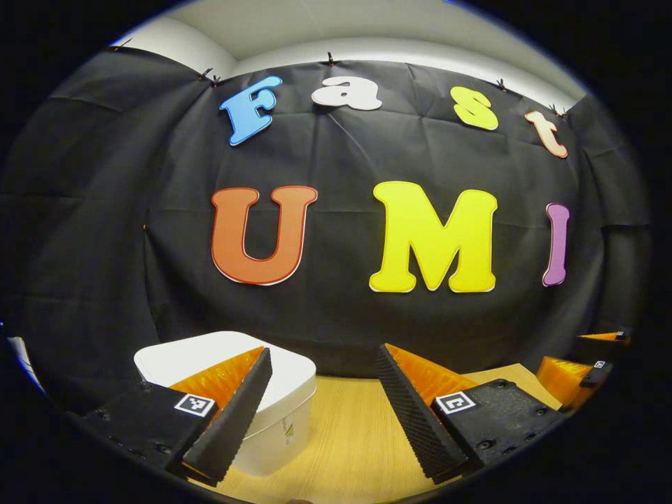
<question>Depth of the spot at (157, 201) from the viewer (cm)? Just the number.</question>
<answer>54.5</answer>
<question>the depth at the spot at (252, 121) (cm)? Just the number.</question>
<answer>58.2</answer>
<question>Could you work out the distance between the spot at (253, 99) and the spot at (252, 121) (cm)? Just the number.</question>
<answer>14.4</answer>
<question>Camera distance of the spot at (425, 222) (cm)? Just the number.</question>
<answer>51.0</answer>
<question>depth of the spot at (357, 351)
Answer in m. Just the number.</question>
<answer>0.517</answer>
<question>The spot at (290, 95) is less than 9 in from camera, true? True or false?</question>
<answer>False.</answer>
